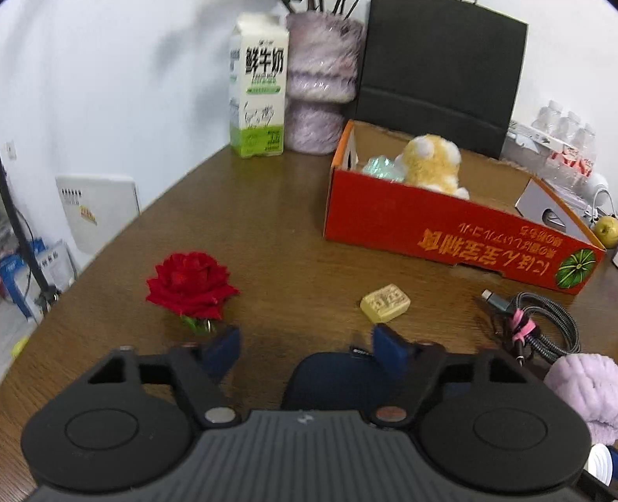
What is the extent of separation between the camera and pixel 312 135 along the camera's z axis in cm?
44.4

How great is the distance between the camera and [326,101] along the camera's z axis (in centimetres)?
39.9

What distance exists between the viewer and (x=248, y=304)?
19.7 cm

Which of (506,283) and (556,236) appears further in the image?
(506,283)

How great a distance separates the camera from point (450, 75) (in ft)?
1.135

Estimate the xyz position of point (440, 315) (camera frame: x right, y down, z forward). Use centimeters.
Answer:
(10.1, 4.9, 20.3)

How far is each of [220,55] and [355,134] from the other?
341 mm

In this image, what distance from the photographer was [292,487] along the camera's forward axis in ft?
0.123

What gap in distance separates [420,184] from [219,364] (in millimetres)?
237

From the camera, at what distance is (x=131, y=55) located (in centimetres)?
47.6

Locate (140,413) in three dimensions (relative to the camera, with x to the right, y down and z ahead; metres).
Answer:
(-0.039, 0.038, 0.052)

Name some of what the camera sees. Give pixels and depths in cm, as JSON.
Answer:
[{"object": "navy zip pouch", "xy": [332, 377], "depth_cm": 12.8}, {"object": "yellow plush toy", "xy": [433, 162], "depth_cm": 25.4}, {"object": "brown table", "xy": [269, 233], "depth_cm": 26.8}, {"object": "yellow tile", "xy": [385, 303], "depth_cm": 19.4}, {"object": "red rose", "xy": [193, 285], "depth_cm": 16.7}]

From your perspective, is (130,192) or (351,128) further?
(130,192)

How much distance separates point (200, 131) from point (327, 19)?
1.243 ft

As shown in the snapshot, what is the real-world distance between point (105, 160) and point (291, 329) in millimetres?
801

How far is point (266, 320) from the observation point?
18.7 centimetres

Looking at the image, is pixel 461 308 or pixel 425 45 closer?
pixel 461 308

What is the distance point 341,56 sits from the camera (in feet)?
1.184
